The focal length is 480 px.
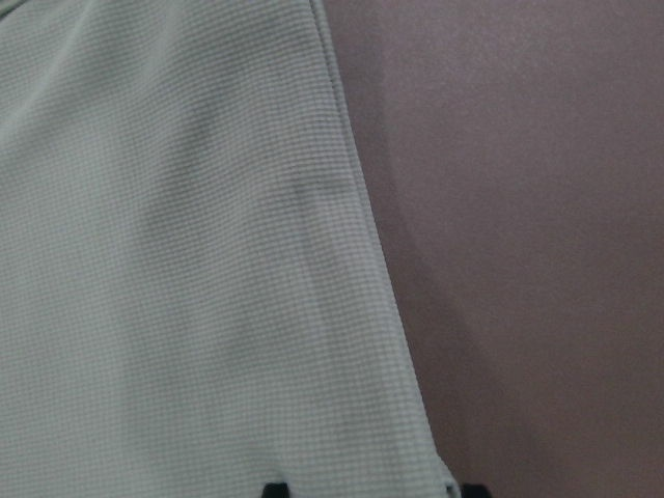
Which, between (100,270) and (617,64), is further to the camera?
(100,270)

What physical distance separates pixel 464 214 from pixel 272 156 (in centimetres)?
6.5

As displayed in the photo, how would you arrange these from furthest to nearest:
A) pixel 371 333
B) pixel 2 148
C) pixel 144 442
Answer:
pixel 2 148, pixel 144 442, pixel 371 333

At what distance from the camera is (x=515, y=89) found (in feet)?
0.507

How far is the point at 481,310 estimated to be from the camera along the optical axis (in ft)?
0.502

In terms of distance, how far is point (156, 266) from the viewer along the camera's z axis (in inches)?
6.68

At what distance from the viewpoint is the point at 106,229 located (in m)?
0.176

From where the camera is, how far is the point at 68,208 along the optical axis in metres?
0.182

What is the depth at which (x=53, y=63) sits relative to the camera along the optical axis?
185 millimetres

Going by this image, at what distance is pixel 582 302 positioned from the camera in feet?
0.483

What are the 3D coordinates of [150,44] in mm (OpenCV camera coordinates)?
(-66, -74, 174)

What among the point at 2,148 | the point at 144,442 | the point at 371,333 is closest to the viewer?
the point at 371,333

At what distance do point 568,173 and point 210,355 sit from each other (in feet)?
0.426

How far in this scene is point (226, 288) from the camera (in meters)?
0.159

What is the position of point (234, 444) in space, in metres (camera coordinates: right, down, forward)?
(-0.032, 0.064, 0.156)

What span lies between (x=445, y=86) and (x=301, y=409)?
0.374ft

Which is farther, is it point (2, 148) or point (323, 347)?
point (2, 148)

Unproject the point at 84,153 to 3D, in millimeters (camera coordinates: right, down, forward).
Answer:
(-94, -36, 181)

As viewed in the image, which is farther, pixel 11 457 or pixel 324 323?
pixel 11 457

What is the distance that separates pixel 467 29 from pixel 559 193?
6.2 centimetres

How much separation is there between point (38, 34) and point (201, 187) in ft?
0.326

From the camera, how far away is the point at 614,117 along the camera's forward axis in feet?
0.485

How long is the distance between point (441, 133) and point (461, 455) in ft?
0.342
